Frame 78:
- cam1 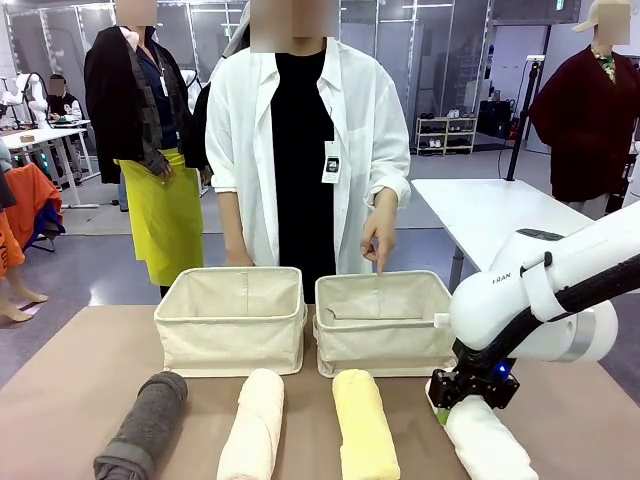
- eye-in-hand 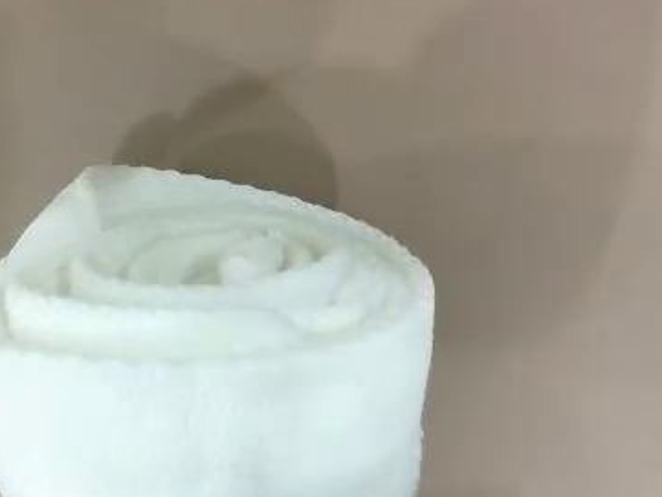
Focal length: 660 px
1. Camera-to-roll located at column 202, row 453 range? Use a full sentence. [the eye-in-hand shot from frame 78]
The roll located at column 202, row 453 sits 75 mm from the camera.
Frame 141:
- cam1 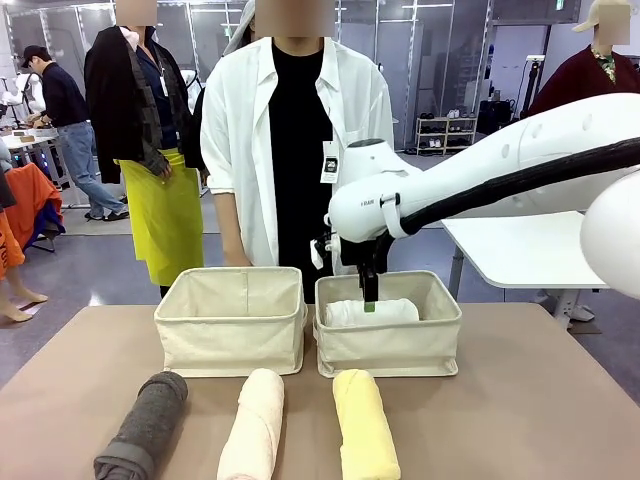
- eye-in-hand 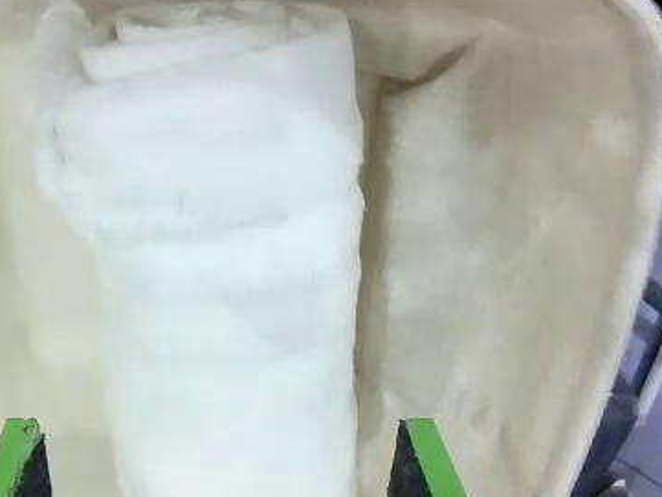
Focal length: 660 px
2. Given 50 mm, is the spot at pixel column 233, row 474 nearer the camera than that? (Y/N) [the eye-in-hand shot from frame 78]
N.
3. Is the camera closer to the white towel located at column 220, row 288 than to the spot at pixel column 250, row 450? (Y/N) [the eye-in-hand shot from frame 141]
Y.
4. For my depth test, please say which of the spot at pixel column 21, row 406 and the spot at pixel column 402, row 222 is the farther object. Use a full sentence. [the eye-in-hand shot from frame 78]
In terms of distance to the camera, between the spot at pixel column 21, row 406 and the spot at pixel column 402, row 222 the larger belongs to the spot at pixel column 402, row 222.
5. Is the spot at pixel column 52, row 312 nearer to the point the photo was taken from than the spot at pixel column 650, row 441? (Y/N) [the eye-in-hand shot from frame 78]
Y.
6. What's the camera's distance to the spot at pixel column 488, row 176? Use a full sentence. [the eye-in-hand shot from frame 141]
Seen from the camera, the spot at pixel column 488, row 176 lies at a depth of 203 mm.
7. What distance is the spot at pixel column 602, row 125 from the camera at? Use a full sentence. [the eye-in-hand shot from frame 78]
The camera is separated from the spot at pixel column 602, row 125 by 140 mm.
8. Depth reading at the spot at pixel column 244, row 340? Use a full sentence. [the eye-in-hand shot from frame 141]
The depth of the spot at pixel column 244, row 340 is 155 mm.
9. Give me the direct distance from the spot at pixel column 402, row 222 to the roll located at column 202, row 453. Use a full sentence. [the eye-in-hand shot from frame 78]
The distance of the spot at pixel column 402, row 222 from the roll located at column 202, row 453 is about 83 mm.
